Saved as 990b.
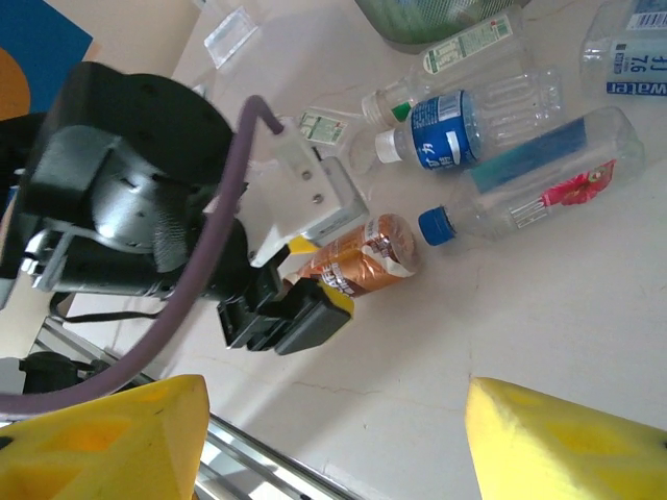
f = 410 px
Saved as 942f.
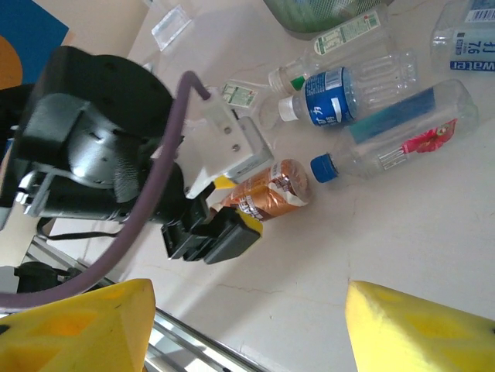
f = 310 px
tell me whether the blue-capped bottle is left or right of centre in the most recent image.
right
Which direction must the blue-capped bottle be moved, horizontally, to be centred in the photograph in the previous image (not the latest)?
left
